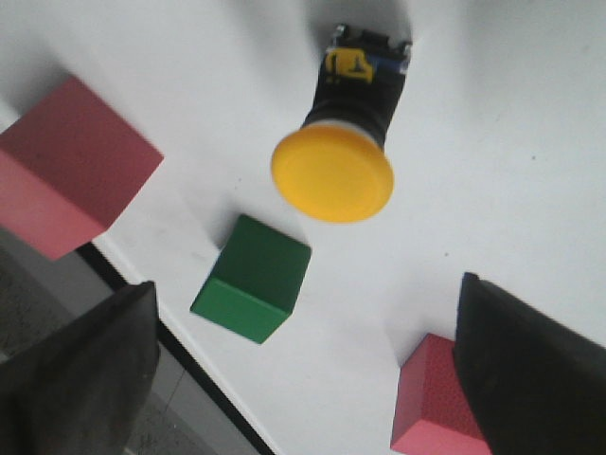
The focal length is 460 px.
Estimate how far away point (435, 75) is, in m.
0.180
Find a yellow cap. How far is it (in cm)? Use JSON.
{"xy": [331, 171], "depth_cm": 12.9}
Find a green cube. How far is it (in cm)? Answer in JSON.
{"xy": [249, 293], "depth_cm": 24.4}
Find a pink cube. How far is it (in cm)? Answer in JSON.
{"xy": [74, 163], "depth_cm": 21.4}
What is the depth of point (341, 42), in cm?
14.9
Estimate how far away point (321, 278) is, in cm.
29.6
